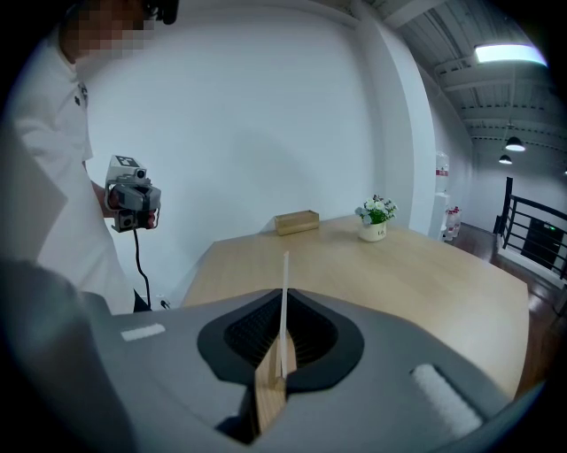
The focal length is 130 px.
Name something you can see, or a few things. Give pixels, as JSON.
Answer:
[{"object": "card", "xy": [284, 291]}]

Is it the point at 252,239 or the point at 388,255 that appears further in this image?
the point at 252,239

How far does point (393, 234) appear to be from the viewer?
21.00 inches

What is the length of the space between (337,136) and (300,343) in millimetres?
976

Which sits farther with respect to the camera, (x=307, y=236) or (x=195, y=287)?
(x=307, y=236)

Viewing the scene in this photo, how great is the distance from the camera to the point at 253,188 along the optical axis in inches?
27.82

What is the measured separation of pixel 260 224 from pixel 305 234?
270 millimetres

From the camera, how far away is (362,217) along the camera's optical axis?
48.4cm

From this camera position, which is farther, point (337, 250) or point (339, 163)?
point (339, 163)

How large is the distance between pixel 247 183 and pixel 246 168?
0.081m

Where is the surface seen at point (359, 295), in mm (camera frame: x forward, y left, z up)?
(284, -186, -178)

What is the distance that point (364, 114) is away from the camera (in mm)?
727

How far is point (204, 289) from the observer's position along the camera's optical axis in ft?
1.180

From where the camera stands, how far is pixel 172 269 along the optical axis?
69.6 centimetres

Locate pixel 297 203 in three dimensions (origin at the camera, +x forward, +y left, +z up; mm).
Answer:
(789, -76, 118)

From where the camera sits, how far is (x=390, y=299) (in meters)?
0.245

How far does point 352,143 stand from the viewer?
2.522 ft

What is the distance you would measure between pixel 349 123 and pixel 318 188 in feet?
1.700
